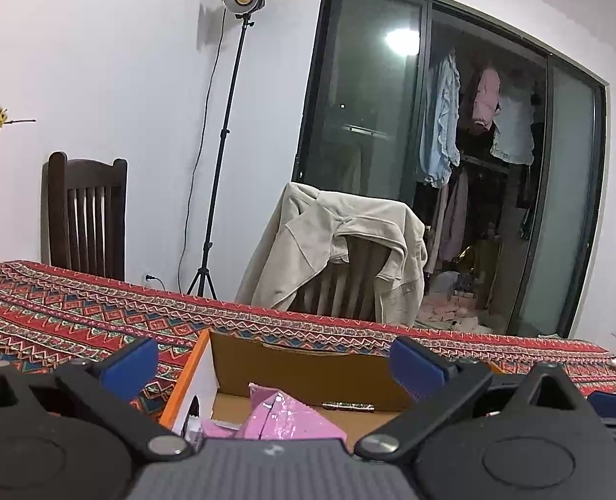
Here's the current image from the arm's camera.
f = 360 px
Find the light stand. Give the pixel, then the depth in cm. (224,140), 165 centimetres
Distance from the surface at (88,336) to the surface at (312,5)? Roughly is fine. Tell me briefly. About 198 centimetres apart.
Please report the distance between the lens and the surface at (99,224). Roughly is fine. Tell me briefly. Looks like 90 centimetres.
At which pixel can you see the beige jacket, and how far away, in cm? (341,247), 117 centimetres
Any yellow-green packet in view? no
